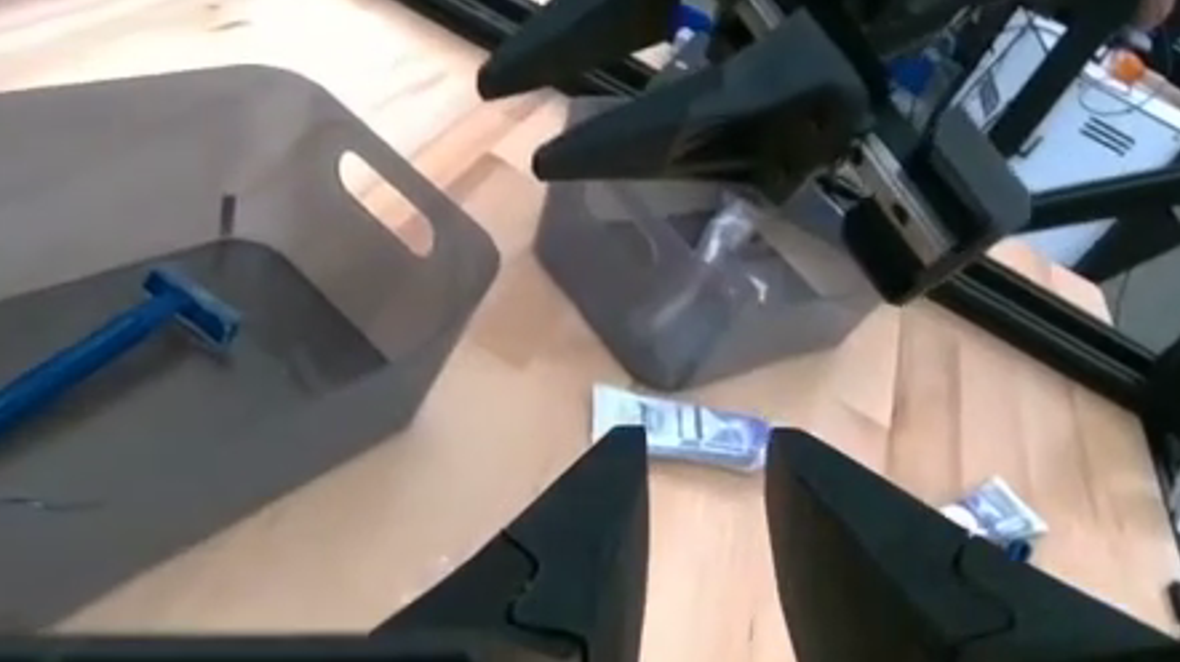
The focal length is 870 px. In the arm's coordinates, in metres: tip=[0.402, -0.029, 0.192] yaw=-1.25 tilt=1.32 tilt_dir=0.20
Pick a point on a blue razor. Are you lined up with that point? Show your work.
Blue razor: at (52, 377)
Spot straight below the gripper: below the image
Offset right in the image ≈ -0.139 m
Offset up in the image ≈ 0.136 m
Image right, in the arm's axes = (cos(yaw), sin(yaw)) = (cos(-1.25), sin(-1.25)) = (0.315, -0.949)
Image up, in the arm's axes = (-sin(yaw), cos(yaw)) = (0.949, 0.315)
Move = offset right · image right + offset up · image up = -0.139 · (0.315, -0.949) + 0.136 · (0.949, 0.315) = (0.085, 0.175) m
New position = tip + move = (0.402, -0.029) + (0.085, 0.175) = (0.487, 0.146) m
Length of the move = √(0.085² + 0.175²) = 0.195 m
Lined up (within 0.02 m)? 0.195 ≥ 0.02, so no
